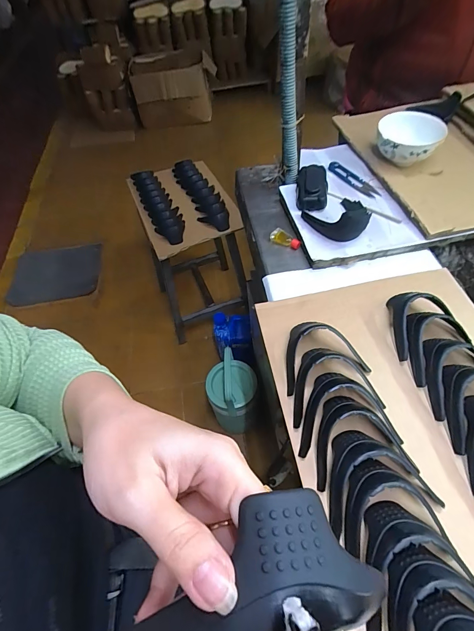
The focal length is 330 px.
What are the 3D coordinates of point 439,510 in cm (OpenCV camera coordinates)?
(19.3, 18.7, 31.0)

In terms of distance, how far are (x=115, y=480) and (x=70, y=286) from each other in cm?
177.5

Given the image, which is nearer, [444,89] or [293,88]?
[293,88]

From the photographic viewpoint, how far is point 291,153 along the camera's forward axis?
0.574 m

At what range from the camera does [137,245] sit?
5.439 feet

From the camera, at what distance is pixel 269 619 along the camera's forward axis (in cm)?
12.6

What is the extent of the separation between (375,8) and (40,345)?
886 millimetres

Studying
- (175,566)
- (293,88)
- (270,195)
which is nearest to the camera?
(175,566)

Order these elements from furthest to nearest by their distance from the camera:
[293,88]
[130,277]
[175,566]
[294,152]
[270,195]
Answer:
[130,277], [270,195], [294,152], [293,88], [175,566]

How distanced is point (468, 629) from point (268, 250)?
0.482 meters

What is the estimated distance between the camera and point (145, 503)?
5.45 inches

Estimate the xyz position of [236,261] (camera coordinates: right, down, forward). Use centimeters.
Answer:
(-0.1, -25.8, 156.0)

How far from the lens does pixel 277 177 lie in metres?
0.644

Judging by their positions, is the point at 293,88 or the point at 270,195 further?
the point at 270,195

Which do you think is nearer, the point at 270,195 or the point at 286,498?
the point at 286,498

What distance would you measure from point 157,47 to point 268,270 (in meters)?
2.377

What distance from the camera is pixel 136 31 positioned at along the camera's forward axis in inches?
73.62

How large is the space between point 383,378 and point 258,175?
18.85 inches

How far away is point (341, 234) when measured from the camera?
50.8 cm

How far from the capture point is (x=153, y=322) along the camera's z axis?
1.536 metres

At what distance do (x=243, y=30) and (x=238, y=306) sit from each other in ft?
6.886

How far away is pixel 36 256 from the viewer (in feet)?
5.642

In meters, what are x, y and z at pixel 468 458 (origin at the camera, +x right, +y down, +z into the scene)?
(0.234, 0.145, 0.328)
